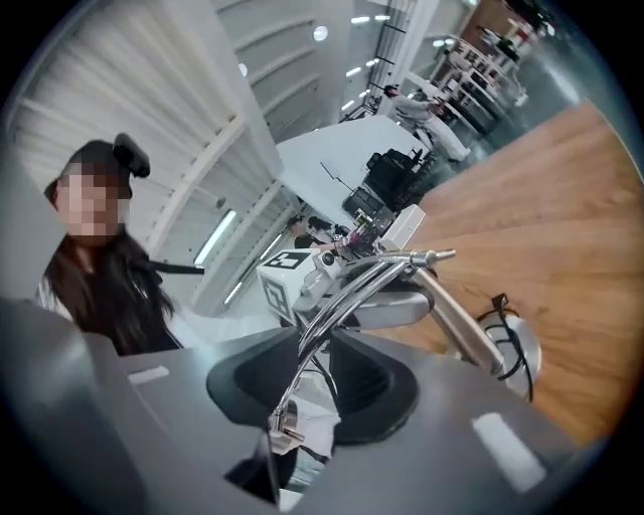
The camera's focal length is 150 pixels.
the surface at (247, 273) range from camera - 4.92 m.
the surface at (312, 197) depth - 2.94 m.
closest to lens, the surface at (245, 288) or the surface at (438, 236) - The surface at (438, 236).
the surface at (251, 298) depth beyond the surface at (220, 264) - 1.41 m.
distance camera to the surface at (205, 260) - 3.08 m.
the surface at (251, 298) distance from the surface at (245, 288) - 0.41 m.
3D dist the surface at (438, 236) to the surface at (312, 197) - 2.76 m.
